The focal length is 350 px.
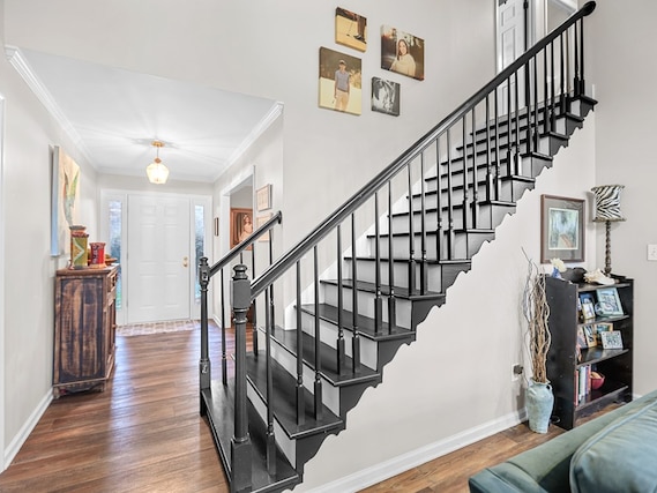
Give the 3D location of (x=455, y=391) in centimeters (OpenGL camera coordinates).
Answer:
(80, -91, -214)

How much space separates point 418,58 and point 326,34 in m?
0.93

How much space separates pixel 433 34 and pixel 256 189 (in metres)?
2.21

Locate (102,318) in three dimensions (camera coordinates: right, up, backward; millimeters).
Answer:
(-1899, -602, -3017)

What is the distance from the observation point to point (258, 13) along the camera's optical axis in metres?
2.52

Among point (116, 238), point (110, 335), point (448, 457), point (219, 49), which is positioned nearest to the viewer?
point (448, 457)

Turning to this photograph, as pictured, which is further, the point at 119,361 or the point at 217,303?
the point at 217,303

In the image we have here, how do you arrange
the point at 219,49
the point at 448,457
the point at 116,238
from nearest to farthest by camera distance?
the point at 448,457 < the point at 219,49 < the point at 116,238

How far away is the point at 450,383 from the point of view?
212cm

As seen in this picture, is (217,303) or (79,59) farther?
(217,303)

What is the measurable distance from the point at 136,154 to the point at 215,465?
366 cm

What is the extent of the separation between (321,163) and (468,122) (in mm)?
1919

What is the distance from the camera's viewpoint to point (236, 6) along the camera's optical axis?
2449mm

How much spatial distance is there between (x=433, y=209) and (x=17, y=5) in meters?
2.81

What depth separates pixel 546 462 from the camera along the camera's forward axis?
2.40 feet

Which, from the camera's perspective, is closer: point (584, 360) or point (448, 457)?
point (448, 457)

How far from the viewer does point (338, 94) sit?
278cm

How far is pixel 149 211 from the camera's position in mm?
5511

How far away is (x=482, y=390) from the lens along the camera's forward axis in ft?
7.43

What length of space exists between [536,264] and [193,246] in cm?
495

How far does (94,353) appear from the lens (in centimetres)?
297

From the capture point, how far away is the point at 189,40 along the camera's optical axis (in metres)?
2.36

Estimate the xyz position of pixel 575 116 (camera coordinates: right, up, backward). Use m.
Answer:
(2.03, 1.07, -2.76)
